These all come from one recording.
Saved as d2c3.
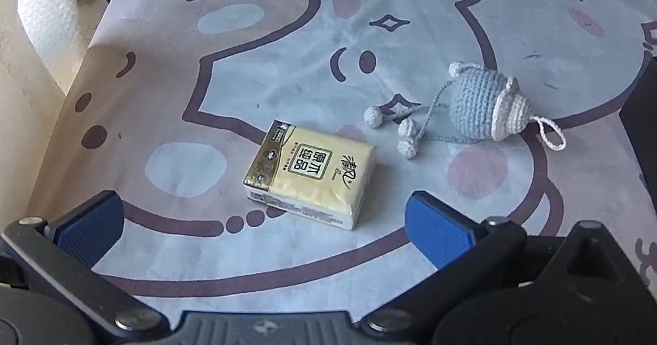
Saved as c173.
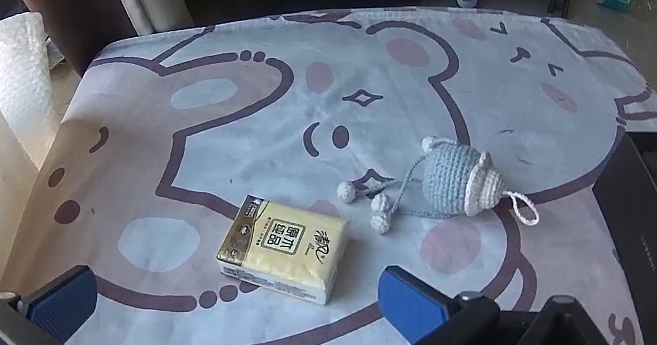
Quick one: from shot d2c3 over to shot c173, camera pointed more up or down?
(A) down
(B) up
(B)
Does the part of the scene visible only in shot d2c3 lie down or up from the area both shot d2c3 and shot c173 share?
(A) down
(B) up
(A)
